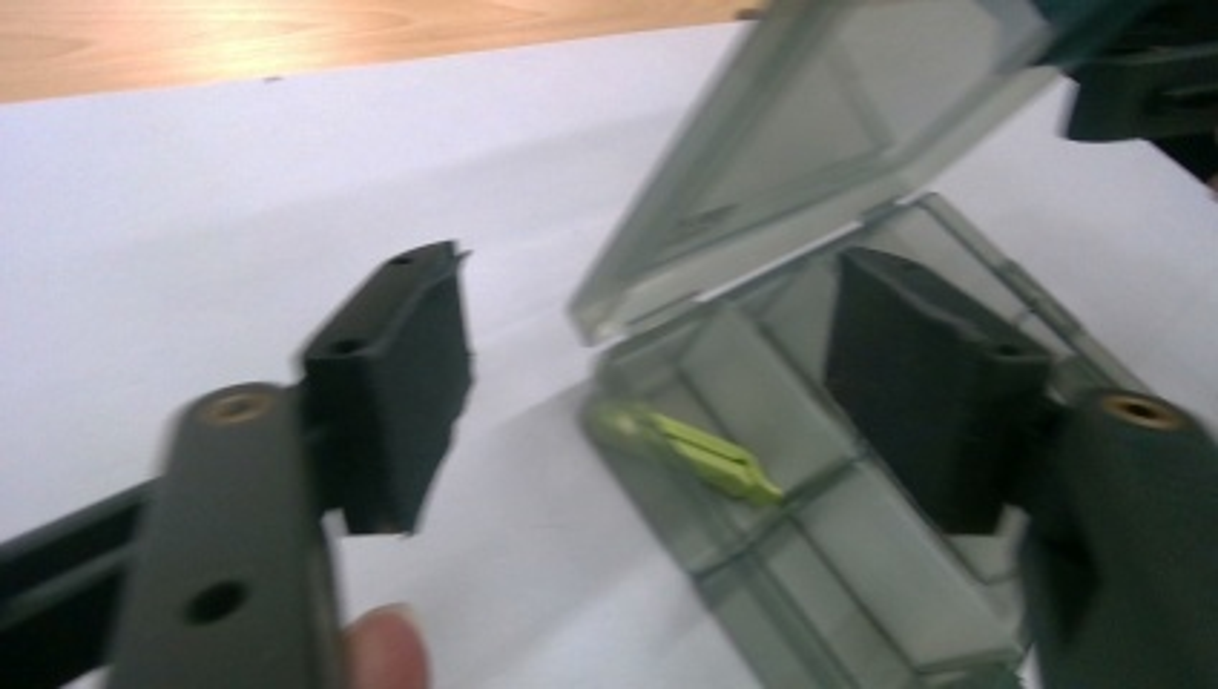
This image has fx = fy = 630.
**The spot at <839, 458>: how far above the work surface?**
It's 3.8 centimetres up.

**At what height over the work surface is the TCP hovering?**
The tips are 10.0 centimetres up.

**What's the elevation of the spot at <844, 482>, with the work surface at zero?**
Its height is 3.3 centimetres.

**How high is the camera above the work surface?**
It's 18.1 centimetres up.

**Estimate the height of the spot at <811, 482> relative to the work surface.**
It's 2.1 centimetres up.

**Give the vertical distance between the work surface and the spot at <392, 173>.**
Its height is 0.0 centimetres.

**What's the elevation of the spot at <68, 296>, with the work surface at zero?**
Its height is 0.0 centimetres.

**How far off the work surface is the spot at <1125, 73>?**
Its height is 12.9 centimetres.

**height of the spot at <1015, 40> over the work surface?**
Its height is 10.4 centimetres.

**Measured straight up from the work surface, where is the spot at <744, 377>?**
It's 2.8 centimetres up.

